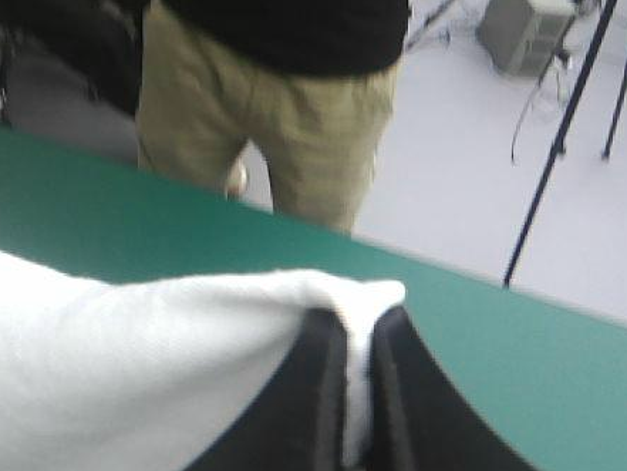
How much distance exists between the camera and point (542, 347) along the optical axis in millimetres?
747

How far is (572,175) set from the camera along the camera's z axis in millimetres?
2308

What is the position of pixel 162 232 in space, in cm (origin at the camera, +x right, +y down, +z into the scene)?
(-16.2, -0.4, 77.3)

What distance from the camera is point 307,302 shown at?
0.402 ft

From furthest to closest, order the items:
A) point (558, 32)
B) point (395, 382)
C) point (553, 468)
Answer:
point (558, 32), point (553, 468), point (395, 382)

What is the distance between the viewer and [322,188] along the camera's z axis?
3.634ft

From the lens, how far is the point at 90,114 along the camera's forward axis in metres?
2.170

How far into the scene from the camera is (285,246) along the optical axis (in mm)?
789

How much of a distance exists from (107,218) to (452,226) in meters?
1.377

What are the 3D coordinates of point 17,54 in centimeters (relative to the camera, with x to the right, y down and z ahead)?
(-93.8, -57.7, 225.7)

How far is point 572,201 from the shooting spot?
2214 millimetres

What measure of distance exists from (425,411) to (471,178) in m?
2.155

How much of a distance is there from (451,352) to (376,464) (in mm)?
644

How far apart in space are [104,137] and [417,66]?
1.159 meters

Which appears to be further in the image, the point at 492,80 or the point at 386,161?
the point at 492,80

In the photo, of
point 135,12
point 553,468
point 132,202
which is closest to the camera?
point 553,468

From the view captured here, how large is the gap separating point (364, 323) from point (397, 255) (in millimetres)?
704

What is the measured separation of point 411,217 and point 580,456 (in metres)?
1.355

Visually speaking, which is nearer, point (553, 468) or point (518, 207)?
point (553, 468)

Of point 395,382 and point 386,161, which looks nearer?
point 395,382

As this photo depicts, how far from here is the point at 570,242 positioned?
2075 millimetres

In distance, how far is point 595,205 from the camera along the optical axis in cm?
221.7

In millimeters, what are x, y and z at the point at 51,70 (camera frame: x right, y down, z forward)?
(-840, -533, 2280)
